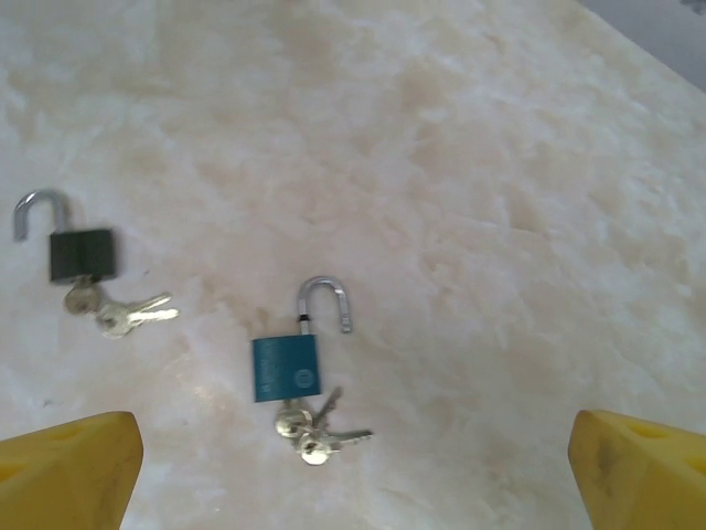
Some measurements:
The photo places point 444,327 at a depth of 0.283 metres.
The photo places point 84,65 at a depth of 0.286 metres.
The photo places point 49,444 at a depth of 0.074 metres.
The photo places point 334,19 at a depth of 0.344 metres.
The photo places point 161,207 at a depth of 0.268 metres.
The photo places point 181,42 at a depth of 0.307 metres.
